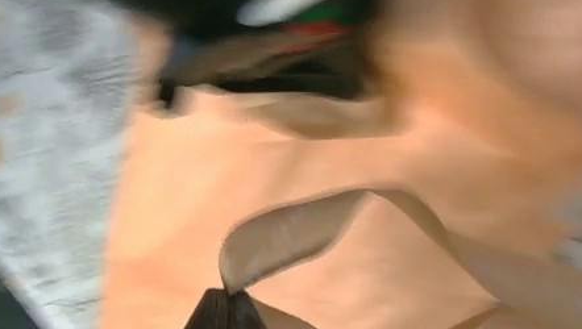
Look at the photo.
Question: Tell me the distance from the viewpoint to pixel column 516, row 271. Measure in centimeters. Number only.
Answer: 25.6

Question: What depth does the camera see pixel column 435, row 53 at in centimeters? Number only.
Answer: 25.8

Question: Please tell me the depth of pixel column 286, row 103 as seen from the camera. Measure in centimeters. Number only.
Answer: 27.8

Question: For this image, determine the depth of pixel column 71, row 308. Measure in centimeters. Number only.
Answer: 36.6

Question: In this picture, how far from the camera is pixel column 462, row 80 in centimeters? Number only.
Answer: 25.7

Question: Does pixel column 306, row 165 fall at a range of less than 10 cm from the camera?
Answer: Nope

